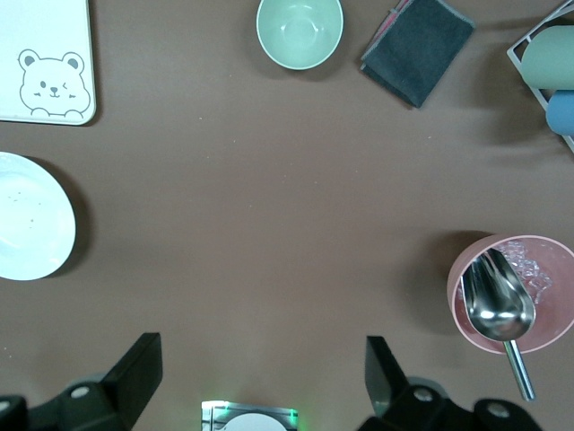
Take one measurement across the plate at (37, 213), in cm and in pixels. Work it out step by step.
Physical size ≈ 20.1 cm
Edges: (37, 165), (37, 278)
Size in the image = 278 - 165 = 113 px
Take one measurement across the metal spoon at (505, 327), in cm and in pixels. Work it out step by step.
Physical size ≈ 8.3 cm
Edges: (489, 339), (534, 308)
Size in the image = √((534 - 489)² + (339 - 308)²) = 55 px
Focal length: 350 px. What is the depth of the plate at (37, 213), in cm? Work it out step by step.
Depth = focal length × physical size / size in the image = 350 × 20.1 / 113 = 62.3 cm
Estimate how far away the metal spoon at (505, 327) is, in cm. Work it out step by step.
Depth = focal length × physical size / size in the image = 350 × 8.3 / 55 = 52.8 cm
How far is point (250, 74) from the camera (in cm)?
54.8
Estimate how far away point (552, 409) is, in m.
0.677
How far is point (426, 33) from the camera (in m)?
0.512
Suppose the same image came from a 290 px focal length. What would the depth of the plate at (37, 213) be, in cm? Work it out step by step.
Depth = focal length × physical size / size in the image = 290 × 20.1 / 113 = 51.6 cm
